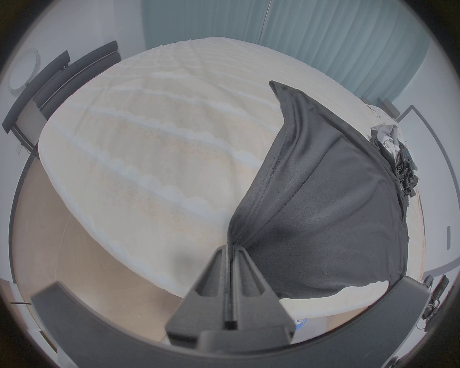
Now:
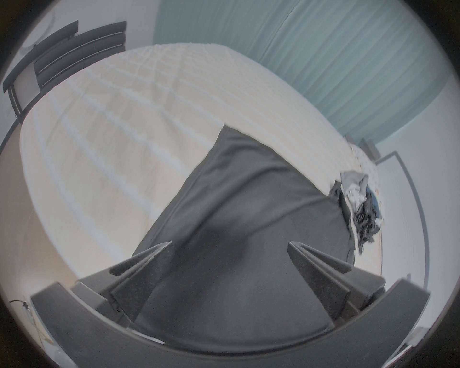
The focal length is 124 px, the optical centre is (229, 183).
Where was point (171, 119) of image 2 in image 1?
[216, 84]
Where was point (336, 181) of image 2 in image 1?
[372, 133]
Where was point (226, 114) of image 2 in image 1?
[261, 79]
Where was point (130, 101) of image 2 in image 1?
[167, 79]
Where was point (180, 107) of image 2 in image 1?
[218, 77]
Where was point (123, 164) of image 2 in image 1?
[183, 119]
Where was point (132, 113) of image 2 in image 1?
[174, 85]
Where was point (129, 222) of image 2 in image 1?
[209, 170]
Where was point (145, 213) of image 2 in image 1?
[226, 158]
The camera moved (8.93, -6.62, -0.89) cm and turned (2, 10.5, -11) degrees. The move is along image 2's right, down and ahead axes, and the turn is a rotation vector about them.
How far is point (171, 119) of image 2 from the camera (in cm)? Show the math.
Match in image 1: (216, 84)
Lens distortion: too large to triangulate
Estimated depth ~ 21.6 cm
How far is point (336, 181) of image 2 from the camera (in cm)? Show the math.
Match in image 1: (372, 133)
Lens distortion: too large to triangulate
Estimated depth ~ 36.6 cm
